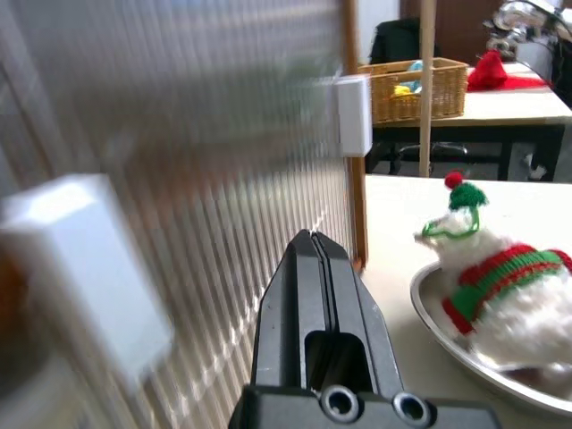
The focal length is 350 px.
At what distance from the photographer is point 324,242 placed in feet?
0.310

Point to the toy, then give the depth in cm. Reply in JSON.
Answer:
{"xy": [500, 278], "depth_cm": 23.1}

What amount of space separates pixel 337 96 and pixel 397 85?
82.7cm

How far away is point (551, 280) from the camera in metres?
0.217

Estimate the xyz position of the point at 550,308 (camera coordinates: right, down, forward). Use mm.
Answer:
(161, 57, 211)

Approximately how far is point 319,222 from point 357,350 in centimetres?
19.0

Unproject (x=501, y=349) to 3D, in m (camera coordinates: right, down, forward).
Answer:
(0.139, 0.087, 0.225)

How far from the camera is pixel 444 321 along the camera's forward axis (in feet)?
0.907

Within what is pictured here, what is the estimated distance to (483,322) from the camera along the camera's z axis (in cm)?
23.5

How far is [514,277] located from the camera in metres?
0.225

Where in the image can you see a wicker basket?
(405, 83)

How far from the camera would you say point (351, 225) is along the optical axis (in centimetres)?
33.0

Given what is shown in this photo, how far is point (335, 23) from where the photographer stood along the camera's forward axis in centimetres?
25.2

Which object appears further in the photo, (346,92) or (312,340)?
(346,92)

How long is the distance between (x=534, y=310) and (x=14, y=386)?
256 mm

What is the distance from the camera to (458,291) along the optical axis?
26.1cm

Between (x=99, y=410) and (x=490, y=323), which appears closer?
(x=99, y=410)

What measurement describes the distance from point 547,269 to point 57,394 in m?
0.262

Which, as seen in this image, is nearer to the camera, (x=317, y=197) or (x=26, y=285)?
(x=26, y=285)
